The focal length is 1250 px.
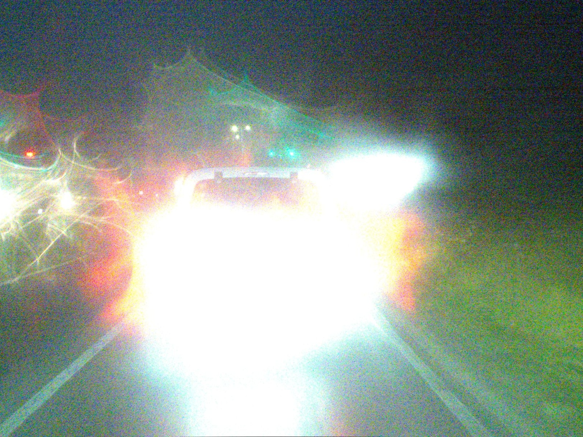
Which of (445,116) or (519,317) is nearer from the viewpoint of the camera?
(519,317)

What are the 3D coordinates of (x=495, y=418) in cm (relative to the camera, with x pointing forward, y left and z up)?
(847, -137, -135)

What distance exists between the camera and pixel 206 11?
36.4 ft

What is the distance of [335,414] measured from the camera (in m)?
11.2

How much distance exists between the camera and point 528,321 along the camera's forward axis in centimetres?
1269

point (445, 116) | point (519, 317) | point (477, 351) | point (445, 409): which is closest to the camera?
point (445, 409)

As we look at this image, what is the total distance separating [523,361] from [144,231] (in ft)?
11.5

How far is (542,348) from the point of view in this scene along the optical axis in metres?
11.2

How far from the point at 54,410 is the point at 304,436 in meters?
2.90

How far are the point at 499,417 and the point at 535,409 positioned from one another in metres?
0.29

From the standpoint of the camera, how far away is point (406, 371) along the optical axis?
10.8 m

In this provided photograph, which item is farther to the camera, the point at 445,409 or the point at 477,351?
the point at 477,351

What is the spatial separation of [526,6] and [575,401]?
3147cm

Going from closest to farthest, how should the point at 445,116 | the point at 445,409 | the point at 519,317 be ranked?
the point at 445,409 → the point at 519,317 → the point at 445,116

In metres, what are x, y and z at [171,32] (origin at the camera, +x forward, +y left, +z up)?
(11.10, 1.07, 1.64)

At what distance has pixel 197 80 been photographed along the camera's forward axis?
11145mm

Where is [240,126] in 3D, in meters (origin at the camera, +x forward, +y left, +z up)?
(11.29, 0.46, 0.83)

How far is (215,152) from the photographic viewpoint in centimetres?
1124

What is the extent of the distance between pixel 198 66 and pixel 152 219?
1421mm

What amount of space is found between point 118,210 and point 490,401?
3.93m

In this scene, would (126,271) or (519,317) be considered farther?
(519,317)

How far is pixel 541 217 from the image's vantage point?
20898 millimetres

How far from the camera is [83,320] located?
36.3 ft
